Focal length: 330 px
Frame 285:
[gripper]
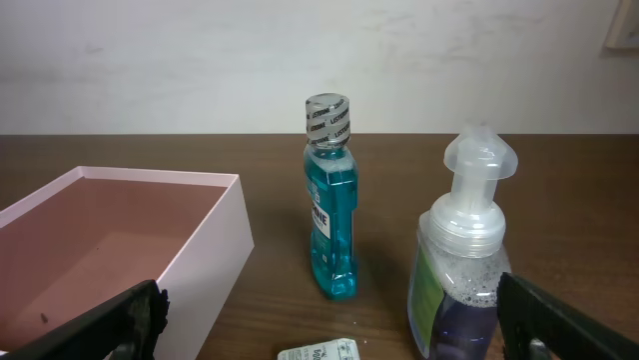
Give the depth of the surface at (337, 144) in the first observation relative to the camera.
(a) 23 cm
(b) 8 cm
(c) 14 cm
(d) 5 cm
(a) 23 cm
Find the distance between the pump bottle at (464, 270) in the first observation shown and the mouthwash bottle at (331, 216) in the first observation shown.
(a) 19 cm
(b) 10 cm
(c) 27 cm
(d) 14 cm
(b) 10 cm
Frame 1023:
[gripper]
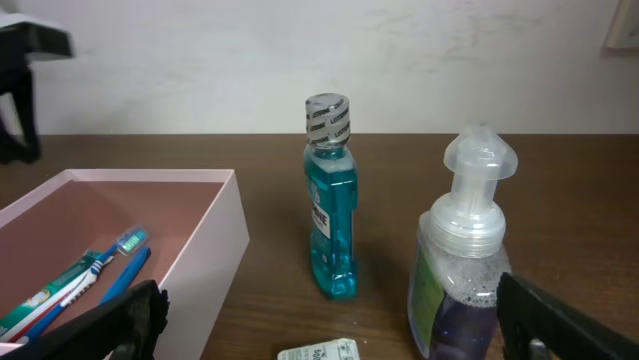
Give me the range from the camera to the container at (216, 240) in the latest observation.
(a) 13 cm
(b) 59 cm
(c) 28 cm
(c) 28 cm
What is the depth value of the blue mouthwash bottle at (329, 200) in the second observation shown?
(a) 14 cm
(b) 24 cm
(b) 24 cm
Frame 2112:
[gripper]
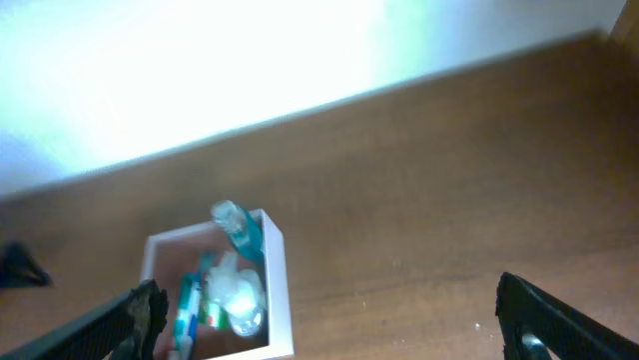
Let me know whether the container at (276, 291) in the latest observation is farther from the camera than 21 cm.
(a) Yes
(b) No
(a) Yes
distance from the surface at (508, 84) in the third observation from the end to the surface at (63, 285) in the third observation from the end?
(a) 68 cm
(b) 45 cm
(a) 68 cm
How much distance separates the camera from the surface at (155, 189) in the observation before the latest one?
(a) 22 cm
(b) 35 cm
(b) 35 cm
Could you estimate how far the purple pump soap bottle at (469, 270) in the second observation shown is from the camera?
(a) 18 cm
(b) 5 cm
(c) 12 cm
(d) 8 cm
(a) 18 cm
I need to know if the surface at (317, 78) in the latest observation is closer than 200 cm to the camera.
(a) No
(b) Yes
(b) Yes
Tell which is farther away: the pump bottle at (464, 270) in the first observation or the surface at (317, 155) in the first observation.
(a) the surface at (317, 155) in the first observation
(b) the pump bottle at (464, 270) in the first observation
(a) the surface at (317, 155) in the first observation
